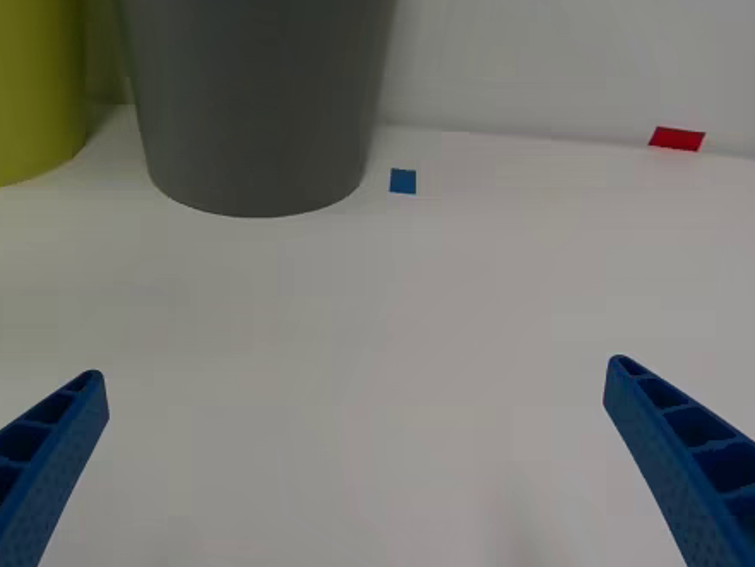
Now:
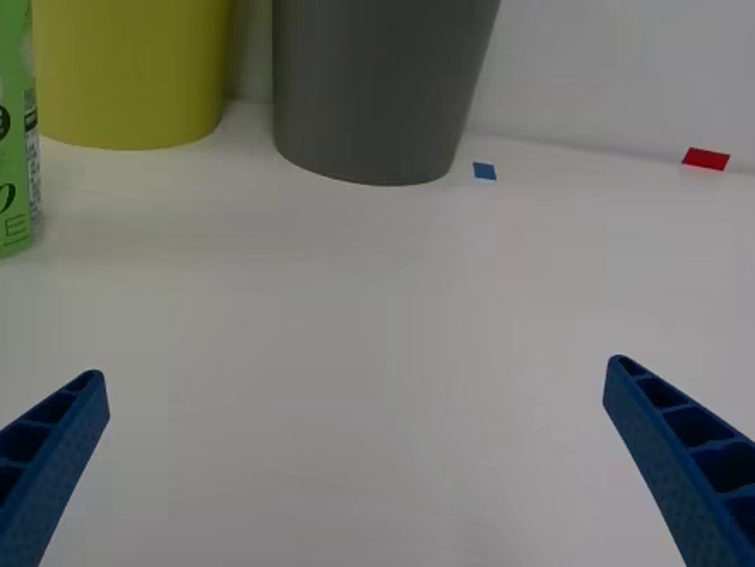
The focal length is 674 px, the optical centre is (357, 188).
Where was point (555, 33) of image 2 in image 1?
[490, 3]
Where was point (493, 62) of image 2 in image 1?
[419, 41]
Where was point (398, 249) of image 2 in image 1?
[269, 316]
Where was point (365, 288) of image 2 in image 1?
[209, 388]
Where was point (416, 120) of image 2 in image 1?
[305, 136]
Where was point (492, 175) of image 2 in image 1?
[411, 187]
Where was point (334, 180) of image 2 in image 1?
[212, 212]
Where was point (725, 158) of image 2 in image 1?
[699, 136]
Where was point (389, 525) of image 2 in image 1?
out of view
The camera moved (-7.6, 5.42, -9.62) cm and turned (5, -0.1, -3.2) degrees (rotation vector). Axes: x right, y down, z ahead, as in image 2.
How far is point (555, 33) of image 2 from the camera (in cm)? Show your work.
In image 1: (490, 3)
Lens distortion: small
Without the rotation = (490, 3) rotated by (-5, 0.1, 3.2) degrees = (497, 72)
Disparity in x = 497 - 555 = -58 px
Pixels from centre = 497 - 357 = 140 px
Depth = (focal length * move right - pixels from centre * move ahead) / disparity = (674 * (-7.6) - 140 * (-9.62)) / (-58) = (-5122.4 - (-1346.8)) / (-58) = -3775.6 / (-58) = 65.1 cm
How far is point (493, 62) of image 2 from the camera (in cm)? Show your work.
In image 1: (419, 41)
Lens distortion: small
Without the rotation = (419, 41) rotated by (-5, 0.1, 3.2) degrees = (426, 105)
Disparity in x = 426 - 493 = -67 px
Pixels from centre = 426 - 357 = 69 px
Depth = (focal length * move right - pixels from centre * move ahead) / disparity = (674 * (-7.6) - 69 * (-9.62)) / (-67) = (-5122.4 - (-663.78)) / (-67) = -4458.62 / (-67) = 66.5 cm
